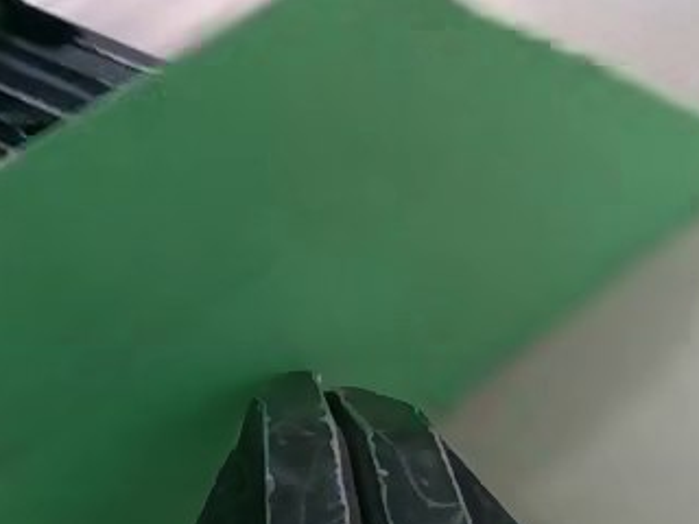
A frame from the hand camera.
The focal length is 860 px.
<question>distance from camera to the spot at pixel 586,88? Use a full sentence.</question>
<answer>The range from the camera to the spot at pixel 586,88 is 4.6 inches.</answer>
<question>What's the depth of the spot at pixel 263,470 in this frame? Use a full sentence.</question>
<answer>In this image, the depth of the spot at pixel 263,470 is roughly 2.8 inches.</answer>
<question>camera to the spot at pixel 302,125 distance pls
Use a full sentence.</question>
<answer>The distance between the lens and the spot at pixel 302,125 is 3.7 inches.</answer>
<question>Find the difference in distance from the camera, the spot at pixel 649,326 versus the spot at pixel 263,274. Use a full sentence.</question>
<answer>Behind the spot at pixel 263,274, at a greater camera distance, sits the spot at pixel 649,326, by 0.9 inches.</answer>
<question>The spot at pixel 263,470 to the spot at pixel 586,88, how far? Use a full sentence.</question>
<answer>Between the spot at pixel 263,470 and the spot at pixel 586,88, the distance is 2.9 inches.</answer>
